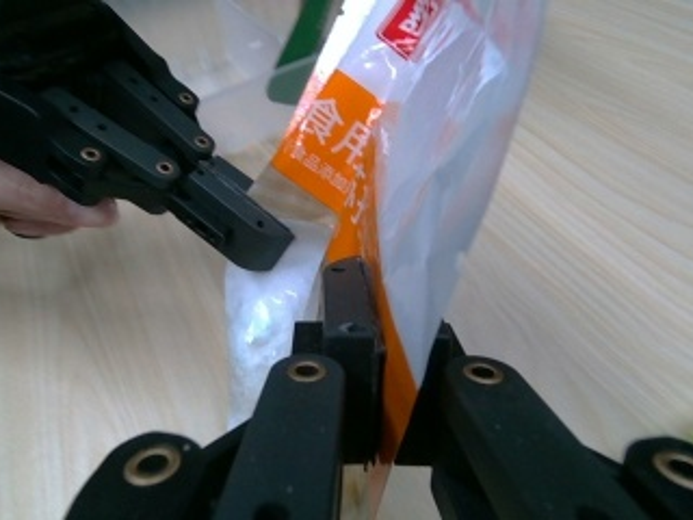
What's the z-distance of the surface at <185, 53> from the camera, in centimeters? 37.9 centimeters or so.
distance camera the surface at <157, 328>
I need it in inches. The depth is 9.3 inches.
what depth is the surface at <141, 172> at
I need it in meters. I'd estimate 0.147 meters.
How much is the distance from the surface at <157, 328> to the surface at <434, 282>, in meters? 0.200 meters or so.
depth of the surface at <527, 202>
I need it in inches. Approximately 10.7 inches.
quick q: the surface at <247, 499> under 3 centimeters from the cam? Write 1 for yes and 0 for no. 0
